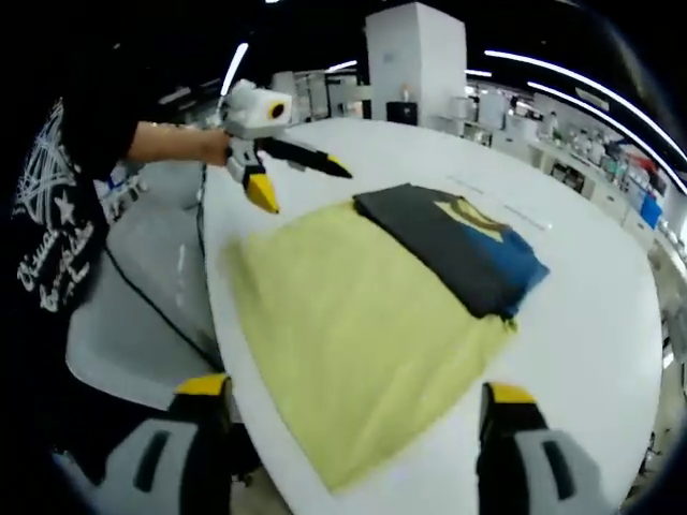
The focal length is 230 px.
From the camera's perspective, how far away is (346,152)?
68.5cm

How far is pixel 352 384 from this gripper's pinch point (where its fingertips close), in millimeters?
73

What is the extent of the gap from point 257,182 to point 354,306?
7.10 inches

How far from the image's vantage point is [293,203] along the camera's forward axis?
430 millimetres

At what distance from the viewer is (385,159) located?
24.11 inches

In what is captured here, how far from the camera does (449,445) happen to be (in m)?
0.135

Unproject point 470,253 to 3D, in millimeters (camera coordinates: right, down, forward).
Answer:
(164, -30, 285)

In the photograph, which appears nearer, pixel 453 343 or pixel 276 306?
pixel 453 343

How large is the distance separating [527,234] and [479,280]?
0.213m

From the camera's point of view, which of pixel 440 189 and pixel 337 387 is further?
pixel 440 189

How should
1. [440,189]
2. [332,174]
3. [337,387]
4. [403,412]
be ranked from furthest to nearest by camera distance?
1. [440,189]
2. [332,174]
3. [337,387]
4. [403,412]

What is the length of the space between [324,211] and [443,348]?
11.60 inches

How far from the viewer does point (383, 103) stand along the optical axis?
2.526 meters

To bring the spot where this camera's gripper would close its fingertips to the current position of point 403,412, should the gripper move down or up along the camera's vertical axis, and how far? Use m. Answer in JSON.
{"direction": "down", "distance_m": 0.060}

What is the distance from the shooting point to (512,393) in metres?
0.075

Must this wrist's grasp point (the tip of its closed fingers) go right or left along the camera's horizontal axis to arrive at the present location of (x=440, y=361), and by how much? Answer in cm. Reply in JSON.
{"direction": "right", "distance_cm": 7.0}

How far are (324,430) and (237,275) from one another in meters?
0.245

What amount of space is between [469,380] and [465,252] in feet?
0.591

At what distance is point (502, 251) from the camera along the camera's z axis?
11.30 inches

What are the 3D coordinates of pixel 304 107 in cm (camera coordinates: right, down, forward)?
(-118.2, -404.4, 425.3)

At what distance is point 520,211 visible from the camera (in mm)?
389

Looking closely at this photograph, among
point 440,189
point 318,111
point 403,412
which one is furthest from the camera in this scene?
point 318,111

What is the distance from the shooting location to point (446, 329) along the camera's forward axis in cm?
20.9

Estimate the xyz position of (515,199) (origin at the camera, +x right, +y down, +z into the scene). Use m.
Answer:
(0.404, -0.190, 0.432)

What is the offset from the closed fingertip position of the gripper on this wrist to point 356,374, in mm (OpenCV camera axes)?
(-8, 35, 63)

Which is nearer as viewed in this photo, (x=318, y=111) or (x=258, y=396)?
(x=258, y=396)

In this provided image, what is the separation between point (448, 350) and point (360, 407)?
0.319 feet
